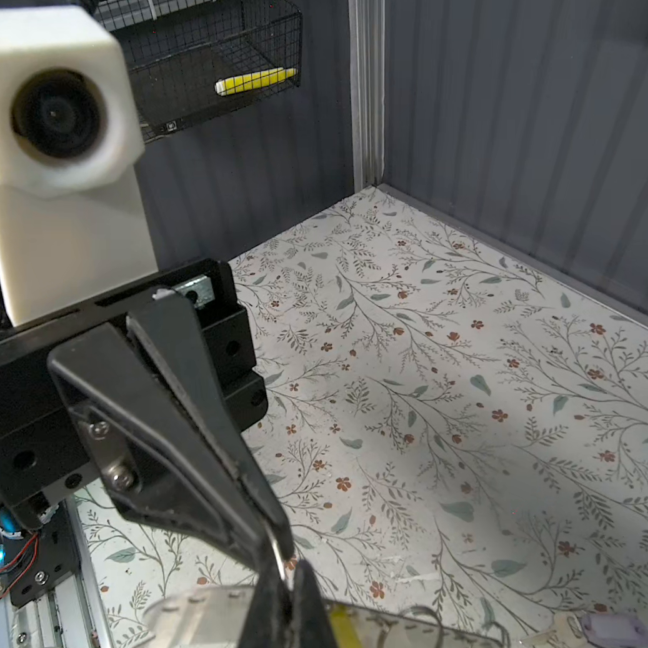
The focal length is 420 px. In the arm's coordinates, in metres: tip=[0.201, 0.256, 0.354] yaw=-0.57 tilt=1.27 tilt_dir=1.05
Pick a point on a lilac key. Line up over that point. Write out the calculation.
Lilac key: pixel (613, 632)
Where the gripper would land: below the image
Offset right in the image ≈ 0.223 m
Offset up in the image ≈ 0.067 m
Image right, in the arm's axes = (cos(yaw), sin(yaw)) = (cos(-0.57), sin(-0.57)) = (0.842, -0.540)
Image up, in the arm's axes = (-sin(yaw), cos(yaw)) = (0.540, 0.842)
Move = offset right × image right + offset up × image up = 0.223 × (0.842, -0.540) + 0.067 × (0.540, 0.842) = (0.224, -0.064) m
Goal = tip + move = (0.201, 0.256) + (0.224, -0.064) = (0.425, 0.192) m
Length of the move = √(0.224² + (-0.064)²) = 0.233 m
Lined up before the move (within 0.02 m)? 0.233 ≥ 0.02, so no
